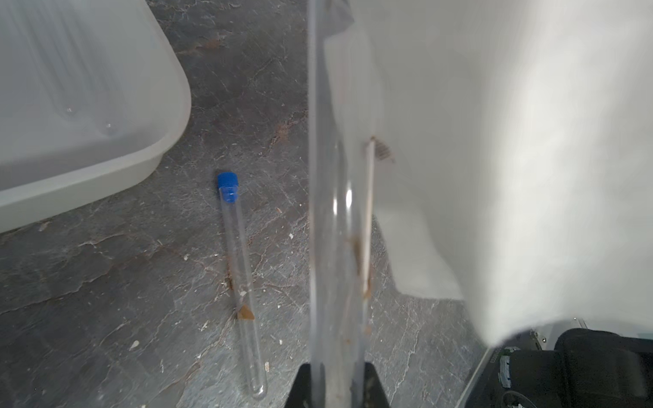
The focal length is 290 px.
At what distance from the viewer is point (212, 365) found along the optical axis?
0.640ft

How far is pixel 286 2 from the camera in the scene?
0.37 m

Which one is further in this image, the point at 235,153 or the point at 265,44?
the point at 265,44

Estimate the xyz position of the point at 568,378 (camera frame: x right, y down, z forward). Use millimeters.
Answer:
(256, 173, 292)

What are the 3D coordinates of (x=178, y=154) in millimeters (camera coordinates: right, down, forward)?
(-117, -36, 233)

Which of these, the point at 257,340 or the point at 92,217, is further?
the point at 257,340

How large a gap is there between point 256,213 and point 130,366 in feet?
0.42

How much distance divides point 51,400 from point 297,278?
160mm

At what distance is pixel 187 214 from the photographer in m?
0.22

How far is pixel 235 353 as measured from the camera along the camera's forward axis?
0.20 metres

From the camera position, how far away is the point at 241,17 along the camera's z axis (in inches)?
12.62

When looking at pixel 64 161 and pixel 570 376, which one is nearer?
pixel 64 161

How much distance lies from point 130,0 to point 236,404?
0.26 metres

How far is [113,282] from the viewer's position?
0.598 ft

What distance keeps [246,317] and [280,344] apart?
35mm

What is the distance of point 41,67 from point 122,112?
1.93 inches

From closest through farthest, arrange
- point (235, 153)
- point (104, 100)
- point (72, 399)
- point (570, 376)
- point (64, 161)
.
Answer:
1. point (72, 399)
2. point (64, 161)
3. point (104, 100)
4. point (235, 153)
5. point (570, 376)

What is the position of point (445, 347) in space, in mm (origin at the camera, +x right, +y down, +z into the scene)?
(138, 156, 324)

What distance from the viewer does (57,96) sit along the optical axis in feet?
0.65

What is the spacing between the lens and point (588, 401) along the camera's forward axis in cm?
26.6

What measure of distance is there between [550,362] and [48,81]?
0.52 meters

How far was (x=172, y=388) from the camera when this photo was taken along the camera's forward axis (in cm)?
17.9

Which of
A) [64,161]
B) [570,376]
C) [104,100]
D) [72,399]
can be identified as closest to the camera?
[72,399]
